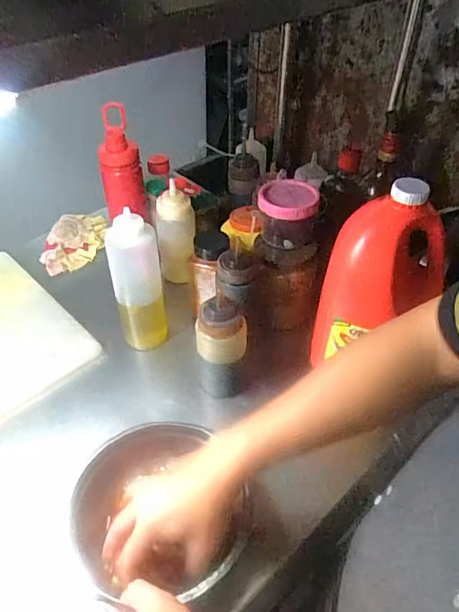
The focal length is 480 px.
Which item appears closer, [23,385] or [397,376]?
[397,376]

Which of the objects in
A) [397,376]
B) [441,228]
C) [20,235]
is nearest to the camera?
[397,376]

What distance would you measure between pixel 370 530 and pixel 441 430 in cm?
9.5

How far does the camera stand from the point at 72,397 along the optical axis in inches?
27.25

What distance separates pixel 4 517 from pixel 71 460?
0.323ft

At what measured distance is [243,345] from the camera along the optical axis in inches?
24.14

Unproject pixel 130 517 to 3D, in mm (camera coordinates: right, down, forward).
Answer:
(-105, 222, 502)

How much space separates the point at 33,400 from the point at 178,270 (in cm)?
33.2

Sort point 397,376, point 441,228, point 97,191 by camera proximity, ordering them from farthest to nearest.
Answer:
1. point 97,191
2. point 441,228
3. point 397,376

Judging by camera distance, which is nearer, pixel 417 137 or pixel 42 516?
pixel 42 516

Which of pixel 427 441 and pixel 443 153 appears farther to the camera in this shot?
pixel 443 153

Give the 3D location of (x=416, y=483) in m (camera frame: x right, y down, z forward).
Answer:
(0.132, 0.125, 0.337)

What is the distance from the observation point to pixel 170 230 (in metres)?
0.824

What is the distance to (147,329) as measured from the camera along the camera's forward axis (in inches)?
30.30

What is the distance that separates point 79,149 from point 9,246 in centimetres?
40.1

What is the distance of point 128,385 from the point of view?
2.350ft

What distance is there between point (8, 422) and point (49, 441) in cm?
6.2

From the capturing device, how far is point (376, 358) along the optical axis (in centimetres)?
40.4

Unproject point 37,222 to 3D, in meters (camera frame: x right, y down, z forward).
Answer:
(-0.467, -0.203, 1.162)

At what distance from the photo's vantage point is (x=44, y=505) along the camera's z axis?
1.921 ft

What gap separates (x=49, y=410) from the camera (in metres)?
0.676

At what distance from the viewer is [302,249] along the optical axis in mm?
706

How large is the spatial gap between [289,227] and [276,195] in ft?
0.164
